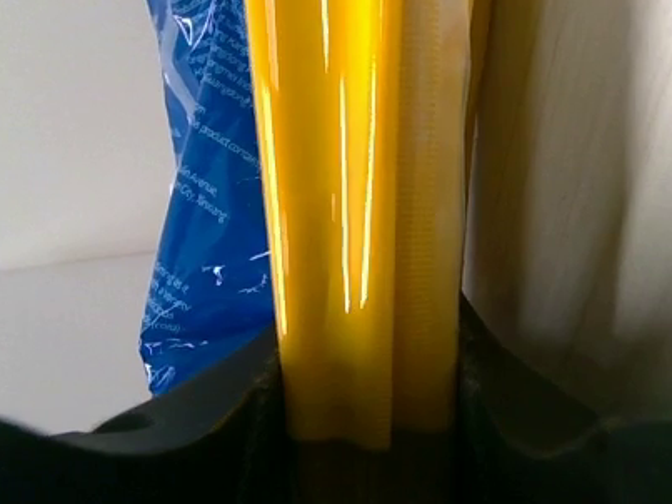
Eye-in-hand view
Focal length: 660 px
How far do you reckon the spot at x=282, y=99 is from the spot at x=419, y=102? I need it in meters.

0.019 m

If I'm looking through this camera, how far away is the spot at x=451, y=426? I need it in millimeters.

104 mm

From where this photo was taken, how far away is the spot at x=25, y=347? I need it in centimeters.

40.7 cm

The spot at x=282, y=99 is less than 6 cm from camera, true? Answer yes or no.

no

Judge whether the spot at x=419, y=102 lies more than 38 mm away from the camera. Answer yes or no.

yes

